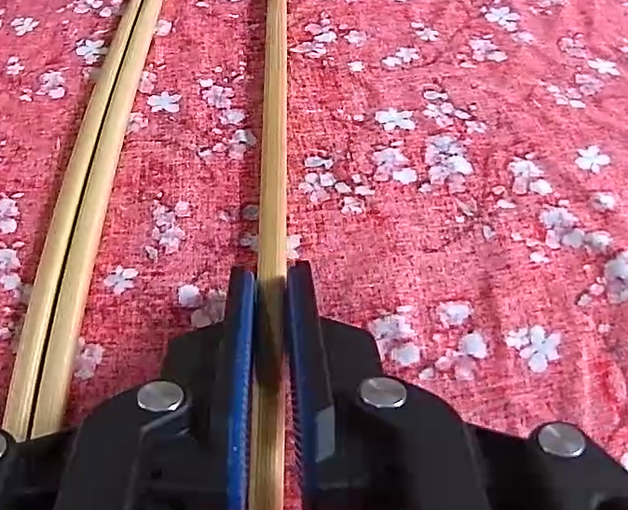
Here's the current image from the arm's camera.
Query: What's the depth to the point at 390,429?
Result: 7.5 centimetres
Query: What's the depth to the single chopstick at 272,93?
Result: 16.5 centimetres
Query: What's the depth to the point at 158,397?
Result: 7.8 centimetres
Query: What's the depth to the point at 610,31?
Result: 18.1 centimetres
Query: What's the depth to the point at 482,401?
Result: 12.3 centimetres
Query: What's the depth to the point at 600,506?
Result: 6.1 centimetres
